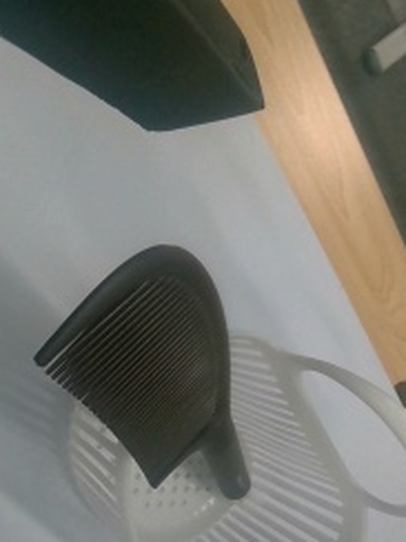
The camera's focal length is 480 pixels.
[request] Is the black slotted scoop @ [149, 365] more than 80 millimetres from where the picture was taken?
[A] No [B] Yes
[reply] B
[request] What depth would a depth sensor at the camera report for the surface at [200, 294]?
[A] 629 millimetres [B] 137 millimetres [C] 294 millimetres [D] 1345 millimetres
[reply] B
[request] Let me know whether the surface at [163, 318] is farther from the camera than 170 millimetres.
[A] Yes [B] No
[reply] B
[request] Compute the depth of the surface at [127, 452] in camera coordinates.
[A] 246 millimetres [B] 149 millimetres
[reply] B
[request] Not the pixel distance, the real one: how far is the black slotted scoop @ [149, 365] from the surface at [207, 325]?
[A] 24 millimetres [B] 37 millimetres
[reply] A
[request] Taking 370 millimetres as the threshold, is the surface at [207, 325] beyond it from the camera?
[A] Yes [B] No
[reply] B
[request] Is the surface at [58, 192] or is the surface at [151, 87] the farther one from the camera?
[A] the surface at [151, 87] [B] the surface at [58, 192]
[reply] B
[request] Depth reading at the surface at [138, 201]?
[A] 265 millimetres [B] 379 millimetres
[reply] A
